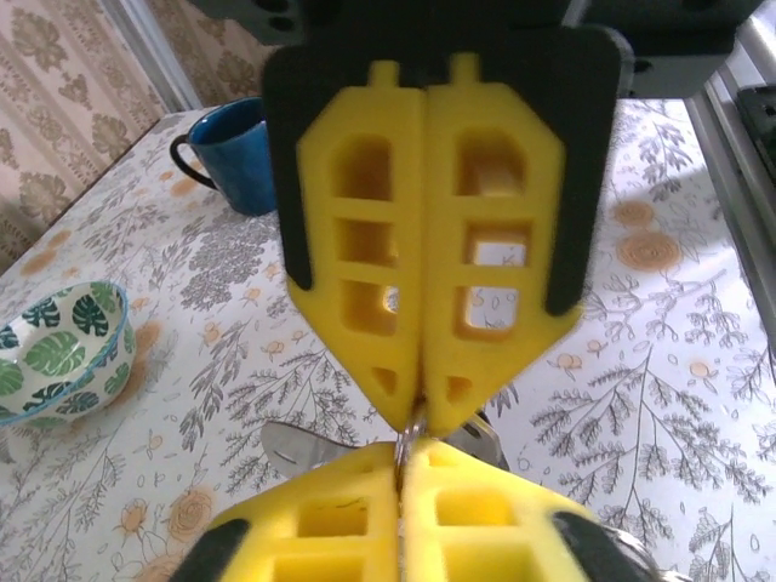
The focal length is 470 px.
**Poking the blue mug so it moves away from the image's vertical centre line: right or left side?**
Right.

**Suppose you stand behind the camera facing the same way. Which shoulder, right or left, is the leaf-patterned bowl @ (68, 348) farther from?**
Right.

**Would a small move of the gripper to the camera's left take it farther from the blue mug?**
No.

**Should the operator aim the camera further right or left to frame the leaf-patterned bowl @ (68, 348) in the middle?**
Left.

